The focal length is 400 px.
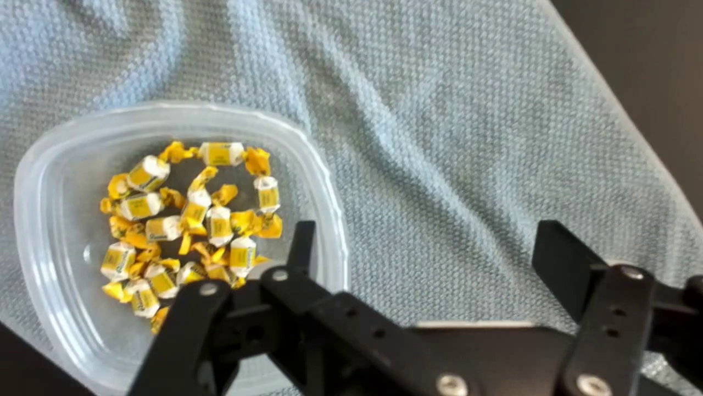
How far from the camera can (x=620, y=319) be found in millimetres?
89

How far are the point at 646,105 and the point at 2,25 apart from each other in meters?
0.379

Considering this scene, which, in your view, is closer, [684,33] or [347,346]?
[347,346]

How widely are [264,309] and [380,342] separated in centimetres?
4.3

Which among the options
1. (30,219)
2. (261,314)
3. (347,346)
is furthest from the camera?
(30,219)

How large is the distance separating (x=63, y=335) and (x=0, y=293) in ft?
0.239

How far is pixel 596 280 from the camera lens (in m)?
0.124

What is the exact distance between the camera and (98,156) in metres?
0.230

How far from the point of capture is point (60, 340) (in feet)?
0.765

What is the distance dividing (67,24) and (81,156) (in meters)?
0.078

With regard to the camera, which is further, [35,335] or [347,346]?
[35,335]

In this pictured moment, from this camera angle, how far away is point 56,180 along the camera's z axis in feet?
0.753

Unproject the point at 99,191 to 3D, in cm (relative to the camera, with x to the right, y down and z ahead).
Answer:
(-15.3, -0.5, 24.3)

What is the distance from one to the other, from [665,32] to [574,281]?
18.9 cm

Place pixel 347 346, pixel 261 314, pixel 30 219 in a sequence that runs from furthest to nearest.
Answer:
pixel 30 219 → pixel 261 314 → pixel 347 346

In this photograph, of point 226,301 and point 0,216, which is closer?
point 226,301

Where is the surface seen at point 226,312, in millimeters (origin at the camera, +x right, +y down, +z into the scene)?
(-33, 29, 104)

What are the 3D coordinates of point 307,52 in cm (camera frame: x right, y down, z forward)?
(-2.6, -8.3, 22.6)

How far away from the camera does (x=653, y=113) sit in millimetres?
240

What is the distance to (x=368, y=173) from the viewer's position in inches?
9.48

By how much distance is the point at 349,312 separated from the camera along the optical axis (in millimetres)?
91

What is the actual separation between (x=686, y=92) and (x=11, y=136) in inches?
15.87

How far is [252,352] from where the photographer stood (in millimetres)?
115
